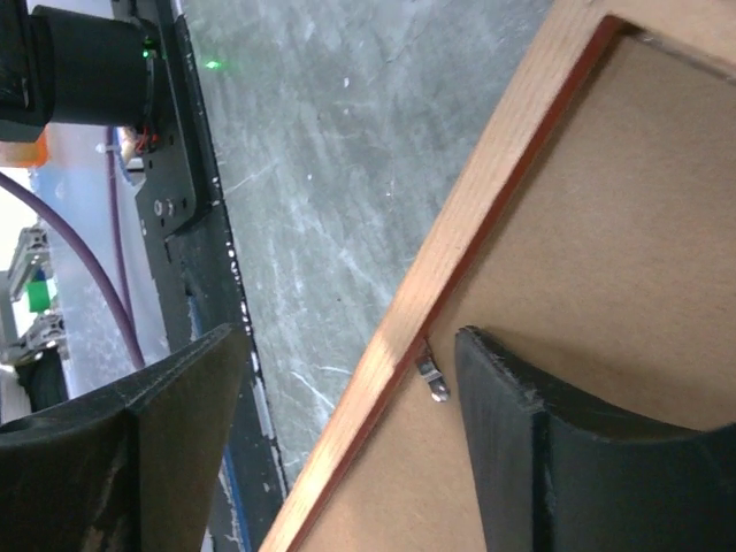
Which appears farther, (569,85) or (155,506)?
(569,85)

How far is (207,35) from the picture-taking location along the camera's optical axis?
0.904ft

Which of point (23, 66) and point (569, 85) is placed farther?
point (23, 66)

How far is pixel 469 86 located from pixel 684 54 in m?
0.063

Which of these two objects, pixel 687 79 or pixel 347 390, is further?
pixel 347 390

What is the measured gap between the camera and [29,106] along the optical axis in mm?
255

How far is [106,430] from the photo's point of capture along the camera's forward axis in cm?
7.3

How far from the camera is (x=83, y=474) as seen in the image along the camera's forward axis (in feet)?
0.217

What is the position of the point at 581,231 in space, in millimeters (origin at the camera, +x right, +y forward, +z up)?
(53, 124, 11)

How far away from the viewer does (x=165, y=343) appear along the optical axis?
36.9cm

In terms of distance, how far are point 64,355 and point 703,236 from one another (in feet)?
2.460

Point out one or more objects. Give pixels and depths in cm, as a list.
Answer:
- clip [431,377]: 16.7 cm

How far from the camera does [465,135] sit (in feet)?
0.519

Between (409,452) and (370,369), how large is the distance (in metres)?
0.034

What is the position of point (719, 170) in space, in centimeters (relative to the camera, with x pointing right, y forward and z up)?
(7.2, 10.1, 2.2)

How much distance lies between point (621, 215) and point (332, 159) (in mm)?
123

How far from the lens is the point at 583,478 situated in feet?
0.199

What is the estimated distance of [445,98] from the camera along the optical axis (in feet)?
0.532
